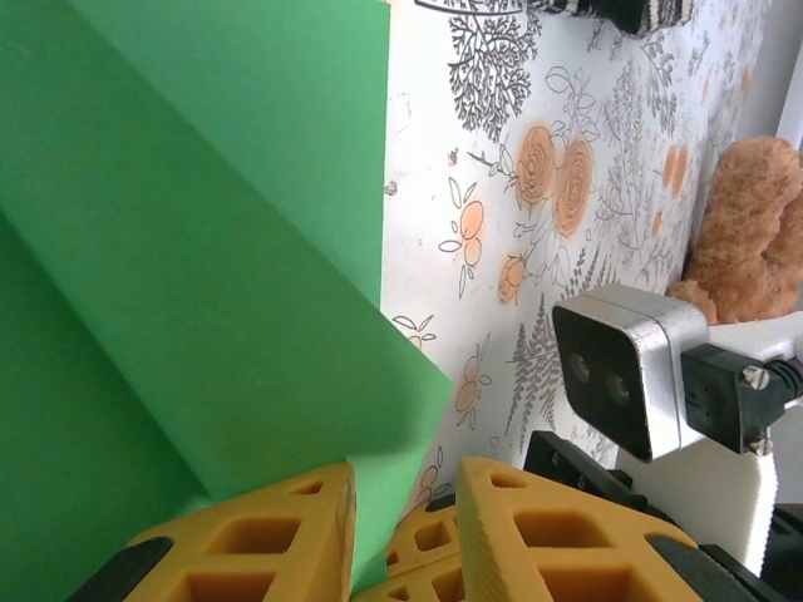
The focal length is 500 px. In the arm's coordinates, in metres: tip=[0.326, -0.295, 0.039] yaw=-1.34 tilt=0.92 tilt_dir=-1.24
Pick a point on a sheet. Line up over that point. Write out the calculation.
Sheet: pixel (556, 141)
Going straight down, the gripper lands at: (372, 467)
Error right in the image: about 0.125 m
Error up in the image: about 0.055 m
Image right, in the arm's axes = (cos(yaw), sin(yaw)) = (cos(-1.34), sin(-1.34)) = (0.229, -0.973)
Image up, in the arm's axes = (-sin(yaw), cos(yaw)) = (0.973, 0.229)
Move = error right * image right + error up * image up = 0.125 * (0.229, -0.973) + 0.055 * (0.973, 0.229) = (0.082, -0.109) m
Target = tip + move = (0.326, -0.295) + (0.082, -0.109) = (0.408, -0.404) m
Length of the move = sqrt(0.082^2 + (-0.109)^2) = 0.136 m
Lined up before the move (within 0.02 m)? 0.136 >= 0.02, so no
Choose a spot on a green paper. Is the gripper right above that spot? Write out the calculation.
Green paper: pixel (271, 373)
Going straight down, the gripper lands at: (372, 467)
Error right in the image: about -0.015 m
Error up in the image: about 0.026 m
Image right, in the arm's axes = (cos(yaw), sin(yaw)) = (cos(-1.34), sin(-1.34)) = (0.229, -0.973)
Image up, in the arm's axes = (-sin(yaw), cos(yaw)) = (0.973, 0.229)
Move = error right * image right + error up * image up = -0.015 * (0.229, -0.973) + 0.026 * (0.973, 0.229) = (0.022, 0.021) m
Target = tip + move = (0.326, -0.295) + (0.022, 0.021) = (0.348, -0.274) m
Length of the move = sqrt(0.022^2 + 0.021^2) = 0.030 m
Lined up (within 0.02 m)? 0.030 >= 0.02, so no
